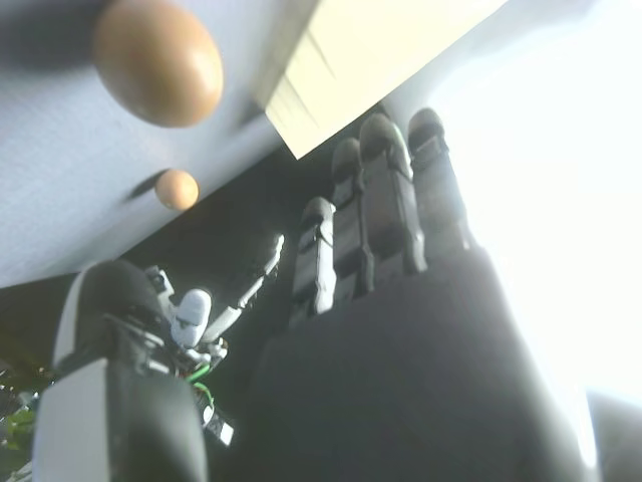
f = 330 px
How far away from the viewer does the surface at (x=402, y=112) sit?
About 63.1 centimeters.

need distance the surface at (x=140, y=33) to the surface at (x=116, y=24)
About 0.8 centimeters.

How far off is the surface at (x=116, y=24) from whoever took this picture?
About 11.3 centimeters.

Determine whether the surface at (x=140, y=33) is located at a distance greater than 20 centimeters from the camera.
No.

